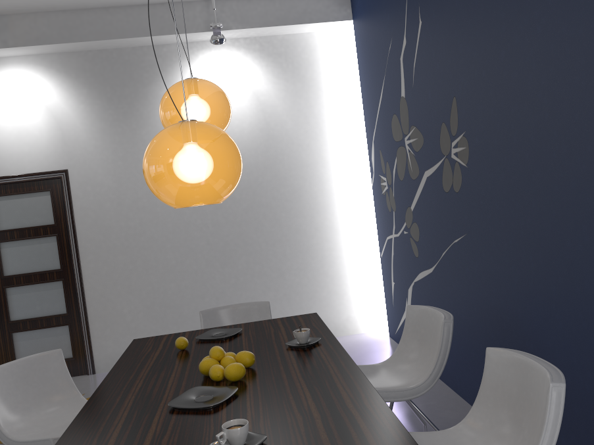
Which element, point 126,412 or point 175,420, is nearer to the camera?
point 175,420

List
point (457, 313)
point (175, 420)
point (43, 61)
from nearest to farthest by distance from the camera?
point (175, 420) < point (457, 313) < point (43, 61)

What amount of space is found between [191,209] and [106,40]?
179 centimetres

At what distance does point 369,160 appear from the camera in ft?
19.1

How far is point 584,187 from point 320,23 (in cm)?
404

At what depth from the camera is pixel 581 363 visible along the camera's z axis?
8.16ft

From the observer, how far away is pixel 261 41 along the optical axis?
236 inches

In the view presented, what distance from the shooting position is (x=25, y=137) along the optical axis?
5.77 m

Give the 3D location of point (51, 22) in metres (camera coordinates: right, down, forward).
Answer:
(-2.28, -1.87, 5.48)

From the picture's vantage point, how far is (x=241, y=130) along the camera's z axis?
5990 millimetres

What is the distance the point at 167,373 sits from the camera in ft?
8.87

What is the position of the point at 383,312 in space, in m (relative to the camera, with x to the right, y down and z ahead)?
(0.92, 0.96, 6.21)

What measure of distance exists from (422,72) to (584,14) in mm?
1847

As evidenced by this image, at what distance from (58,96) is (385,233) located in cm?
347

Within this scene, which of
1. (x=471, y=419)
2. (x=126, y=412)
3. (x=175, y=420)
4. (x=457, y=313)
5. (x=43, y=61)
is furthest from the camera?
(x=43, y=61)

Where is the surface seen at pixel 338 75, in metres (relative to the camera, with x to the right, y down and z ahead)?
(0.43, -1.54, 6.08)

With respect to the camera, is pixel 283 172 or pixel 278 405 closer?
pixel 278 405

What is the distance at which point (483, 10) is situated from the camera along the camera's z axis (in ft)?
9.76

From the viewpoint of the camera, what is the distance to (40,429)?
10.2 feet

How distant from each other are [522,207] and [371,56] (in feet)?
9.29

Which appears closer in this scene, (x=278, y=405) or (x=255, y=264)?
(x=278, y=405)

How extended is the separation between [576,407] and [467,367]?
129cm

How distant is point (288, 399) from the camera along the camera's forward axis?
2.14 meters
